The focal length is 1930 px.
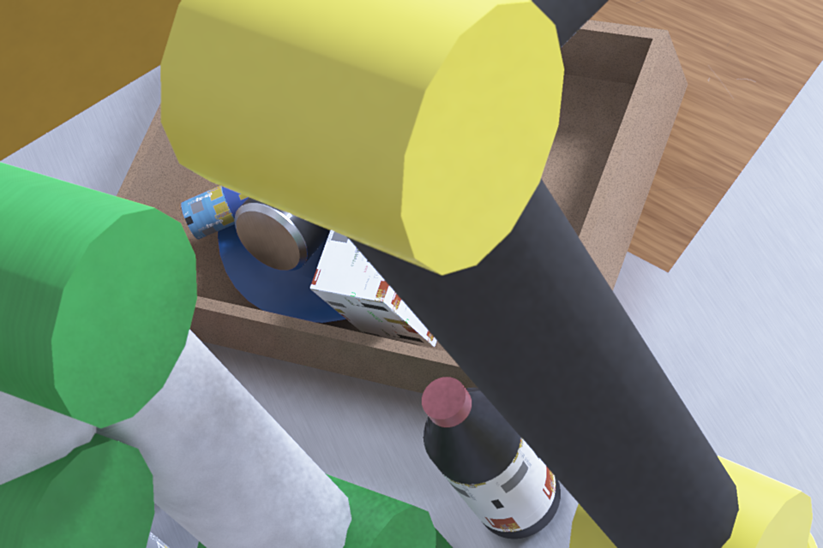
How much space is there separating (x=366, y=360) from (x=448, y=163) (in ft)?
2.46

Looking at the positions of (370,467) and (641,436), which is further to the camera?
(370,467)

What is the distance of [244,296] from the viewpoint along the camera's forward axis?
5.004 ft

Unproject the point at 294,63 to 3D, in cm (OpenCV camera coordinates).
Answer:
(-4.2, -7.6, 69.4)

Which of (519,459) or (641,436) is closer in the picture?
(641,436)

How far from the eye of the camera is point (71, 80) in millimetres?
2798

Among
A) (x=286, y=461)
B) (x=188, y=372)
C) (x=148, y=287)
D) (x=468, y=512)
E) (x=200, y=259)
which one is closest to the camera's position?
(x=148, y=287)

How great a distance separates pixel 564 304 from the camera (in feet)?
2.80

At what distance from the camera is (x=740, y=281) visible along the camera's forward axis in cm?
141.7

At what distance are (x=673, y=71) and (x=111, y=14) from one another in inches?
59.75

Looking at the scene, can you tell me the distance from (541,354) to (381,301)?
0.51m

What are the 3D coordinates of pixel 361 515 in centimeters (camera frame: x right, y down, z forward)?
(-3.2, 15.5, 123.3)

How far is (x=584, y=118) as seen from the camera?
152.5 cm

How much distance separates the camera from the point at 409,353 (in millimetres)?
1391

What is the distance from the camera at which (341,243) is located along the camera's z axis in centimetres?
140.5

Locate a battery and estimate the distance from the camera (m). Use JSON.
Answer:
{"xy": [212, 211], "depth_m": 1.538}

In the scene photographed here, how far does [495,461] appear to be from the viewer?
50.13 inches

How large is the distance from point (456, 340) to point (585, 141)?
2.253 ft
